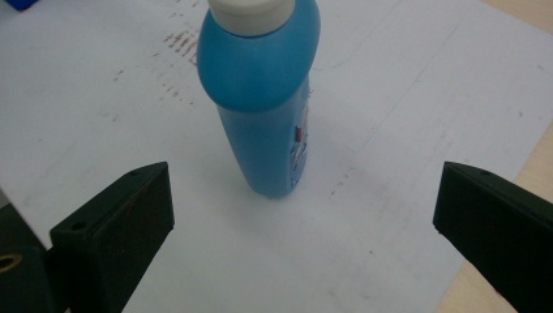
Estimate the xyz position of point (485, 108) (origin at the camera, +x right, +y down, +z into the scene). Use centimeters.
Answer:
(20.9, -4.7, 28.0)

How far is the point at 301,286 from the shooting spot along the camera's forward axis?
23.1 cm

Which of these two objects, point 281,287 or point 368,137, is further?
point 368,137

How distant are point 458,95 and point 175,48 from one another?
313mm

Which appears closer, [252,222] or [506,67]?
[252,222]

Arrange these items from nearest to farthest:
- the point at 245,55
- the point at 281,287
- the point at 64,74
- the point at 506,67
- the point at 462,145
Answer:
the point at 245,55
the point at 281,287
the point at 462,145
the point at 506,67
the point at 64,74

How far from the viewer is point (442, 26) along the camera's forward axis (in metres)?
0.322

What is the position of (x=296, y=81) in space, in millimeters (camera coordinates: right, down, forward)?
(9, -31, 118)

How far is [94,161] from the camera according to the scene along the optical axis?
28.3 centimetres

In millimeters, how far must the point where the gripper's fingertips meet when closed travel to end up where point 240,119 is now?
38

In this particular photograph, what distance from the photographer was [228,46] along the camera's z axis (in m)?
0.107

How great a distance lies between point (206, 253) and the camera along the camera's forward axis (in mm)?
245

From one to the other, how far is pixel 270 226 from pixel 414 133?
164mm

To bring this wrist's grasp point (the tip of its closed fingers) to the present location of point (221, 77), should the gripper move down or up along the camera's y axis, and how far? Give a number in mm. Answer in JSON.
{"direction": "up", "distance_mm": 38}

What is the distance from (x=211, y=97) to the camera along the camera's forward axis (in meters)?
0.122

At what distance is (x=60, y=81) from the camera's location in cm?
32.2

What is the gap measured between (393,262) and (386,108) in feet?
0.481

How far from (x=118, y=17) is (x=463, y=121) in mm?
416

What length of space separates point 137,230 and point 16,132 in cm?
33.3

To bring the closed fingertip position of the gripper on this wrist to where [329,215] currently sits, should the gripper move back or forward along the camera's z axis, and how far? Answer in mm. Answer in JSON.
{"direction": "forward", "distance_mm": 138}

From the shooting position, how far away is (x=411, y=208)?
249 mm

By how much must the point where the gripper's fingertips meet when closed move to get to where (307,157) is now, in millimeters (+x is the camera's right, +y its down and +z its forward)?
(21, -5, 159)

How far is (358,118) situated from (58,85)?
0.335 meters

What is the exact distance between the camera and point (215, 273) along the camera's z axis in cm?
23.9

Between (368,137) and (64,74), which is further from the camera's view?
(64,74)

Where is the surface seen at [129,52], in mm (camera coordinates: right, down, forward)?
(-172, -122, 332)

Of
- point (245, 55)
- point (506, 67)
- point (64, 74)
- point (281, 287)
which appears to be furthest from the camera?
point (64, 74)
